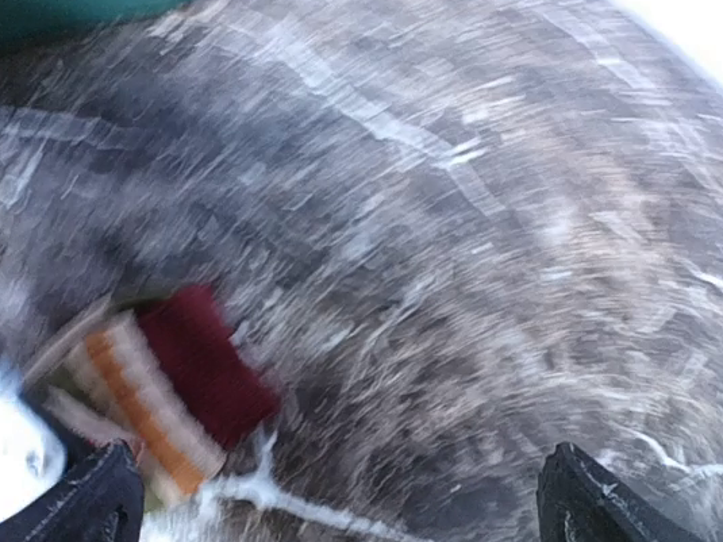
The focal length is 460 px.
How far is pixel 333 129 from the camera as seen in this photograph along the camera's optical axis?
0.270m

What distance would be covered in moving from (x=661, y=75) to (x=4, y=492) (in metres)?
0.596

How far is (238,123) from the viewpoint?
254 millimetres

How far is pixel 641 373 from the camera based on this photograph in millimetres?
277

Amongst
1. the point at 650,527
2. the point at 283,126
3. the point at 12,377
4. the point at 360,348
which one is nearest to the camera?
the point at 650,527

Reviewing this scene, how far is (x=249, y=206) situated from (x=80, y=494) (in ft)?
0.623

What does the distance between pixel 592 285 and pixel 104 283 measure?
29.5 cm

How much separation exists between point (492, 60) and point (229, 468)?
0.333 meters

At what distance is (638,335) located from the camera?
0.285m

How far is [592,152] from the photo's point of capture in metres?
0.327

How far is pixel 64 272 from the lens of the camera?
204mm

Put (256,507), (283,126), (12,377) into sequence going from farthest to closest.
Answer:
(283,126)
(256,507)
(12,377)

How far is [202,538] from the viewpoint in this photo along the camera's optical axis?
18.5 cm

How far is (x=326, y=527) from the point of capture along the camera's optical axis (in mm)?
201

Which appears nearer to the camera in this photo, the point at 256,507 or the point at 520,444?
the point at 256,507

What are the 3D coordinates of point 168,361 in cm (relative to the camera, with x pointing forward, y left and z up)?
(19.4, 8.7, -4.1)

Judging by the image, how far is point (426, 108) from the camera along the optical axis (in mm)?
293

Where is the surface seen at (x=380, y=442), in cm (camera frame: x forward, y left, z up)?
(22.1, -1.0, -8.6)

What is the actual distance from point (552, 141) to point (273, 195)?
8.29 inches

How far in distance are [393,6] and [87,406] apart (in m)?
0.340

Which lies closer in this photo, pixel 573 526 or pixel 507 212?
pixel 573 526

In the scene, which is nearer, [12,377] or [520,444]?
[12,377]

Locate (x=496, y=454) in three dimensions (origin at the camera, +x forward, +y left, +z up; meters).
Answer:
(0.234, -0.075, -0.101)
